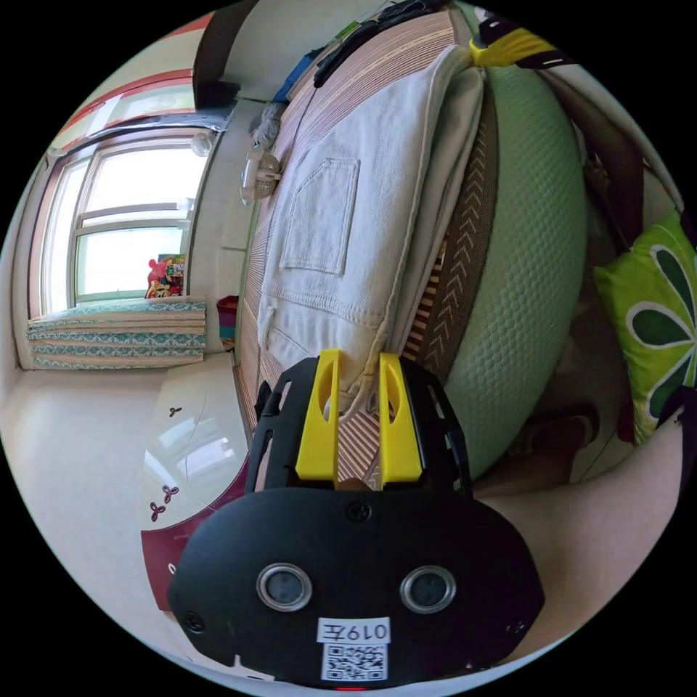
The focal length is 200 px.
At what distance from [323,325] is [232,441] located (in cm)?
127.0

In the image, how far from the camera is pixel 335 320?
0.243 metres

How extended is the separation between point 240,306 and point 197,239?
0.895 metres

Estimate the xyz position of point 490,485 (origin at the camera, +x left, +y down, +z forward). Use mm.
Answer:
(-182, 172, 200)

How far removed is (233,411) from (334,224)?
1538mm

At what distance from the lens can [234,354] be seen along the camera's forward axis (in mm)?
2080

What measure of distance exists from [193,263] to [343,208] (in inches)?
88.39

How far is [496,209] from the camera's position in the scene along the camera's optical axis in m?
0.141

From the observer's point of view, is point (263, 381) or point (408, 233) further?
point (263, 381)

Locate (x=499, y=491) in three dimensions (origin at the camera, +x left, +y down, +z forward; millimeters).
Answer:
(-187, 174, 184)

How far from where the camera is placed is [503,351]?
16.8 centimetres

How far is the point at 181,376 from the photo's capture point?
1.610 metres

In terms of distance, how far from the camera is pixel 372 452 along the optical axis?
0.934 feet

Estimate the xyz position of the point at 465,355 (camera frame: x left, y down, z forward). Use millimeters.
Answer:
(-114, 1, 188)

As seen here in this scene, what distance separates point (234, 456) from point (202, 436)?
302mm

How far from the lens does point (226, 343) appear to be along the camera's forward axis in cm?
209.4

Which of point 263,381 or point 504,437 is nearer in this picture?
point 504,437

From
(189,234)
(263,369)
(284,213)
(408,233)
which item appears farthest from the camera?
(189,234)

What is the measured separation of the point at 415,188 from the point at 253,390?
1305mm

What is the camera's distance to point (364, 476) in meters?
0.297

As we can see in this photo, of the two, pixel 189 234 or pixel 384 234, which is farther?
pixel 189 234

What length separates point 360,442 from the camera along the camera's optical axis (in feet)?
1.007

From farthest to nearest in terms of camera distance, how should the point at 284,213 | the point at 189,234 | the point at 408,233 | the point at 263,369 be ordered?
the point at 189,234 > the point at 263,369 > the point at 284,213 > the point at 408,233
